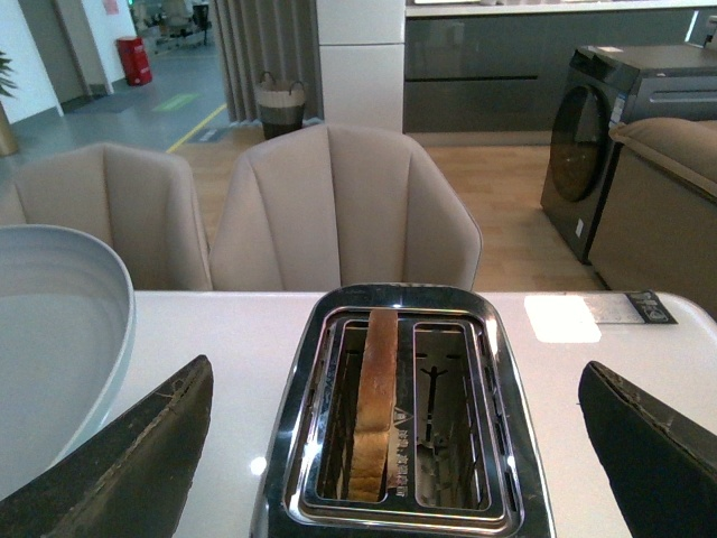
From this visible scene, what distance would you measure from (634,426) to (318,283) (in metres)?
0.829

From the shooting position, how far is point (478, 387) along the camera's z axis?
29.0 cm

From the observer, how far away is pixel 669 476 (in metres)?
0.075

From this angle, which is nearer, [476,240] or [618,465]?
[618,465]

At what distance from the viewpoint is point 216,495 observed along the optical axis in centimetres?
42.7

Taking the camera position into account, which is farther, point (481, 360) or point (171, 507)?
point (481, 360)

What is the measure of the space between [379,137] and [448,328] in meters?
0.592

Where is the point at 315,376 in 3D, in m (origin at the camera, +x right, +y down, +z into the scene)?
(-0.029, 0.070, 0.304)

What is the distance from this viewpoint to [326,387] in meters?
0.295

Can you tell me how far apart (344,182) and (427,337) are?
0.575 meters

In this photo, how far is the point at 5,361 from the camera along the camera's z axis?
21.5 cm

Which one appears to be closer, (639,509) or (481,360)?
(639,509)

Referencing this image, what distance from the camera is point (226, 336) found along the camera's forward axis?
62.9cm

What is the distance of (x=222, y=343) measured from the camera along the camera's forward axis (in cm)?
61.7

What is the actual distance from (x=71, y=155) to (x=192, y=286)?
35.1 centimetres

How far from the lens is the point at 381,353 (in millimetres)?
268

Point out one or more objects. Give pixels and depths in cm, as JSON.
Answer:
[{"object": "bread", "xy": [373, 404], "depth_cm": 23.9}, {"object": "chrome toaster", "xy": [510, 471], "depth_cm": 23.9}, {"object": "dark washing machine", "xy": [610, 122], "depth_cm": 183.4}]

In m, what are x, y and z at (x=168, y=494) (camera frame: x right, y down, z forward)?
(-0.035, 0.040, 0.081)
